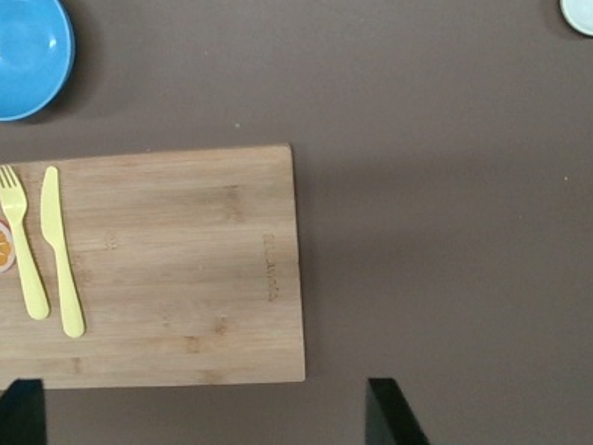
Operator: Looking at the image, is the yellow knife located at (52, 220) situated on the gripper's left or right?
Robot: Left, as far as I can tell.
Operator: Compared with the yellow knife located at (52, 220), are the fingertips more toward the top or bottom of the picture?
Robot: The fingertips are nearer the bottom of the picture than the yellow knife located at (52, 220).
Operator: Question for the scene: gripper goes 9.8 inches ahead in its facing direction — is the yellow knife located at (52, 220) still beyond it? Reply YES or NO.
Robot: YES
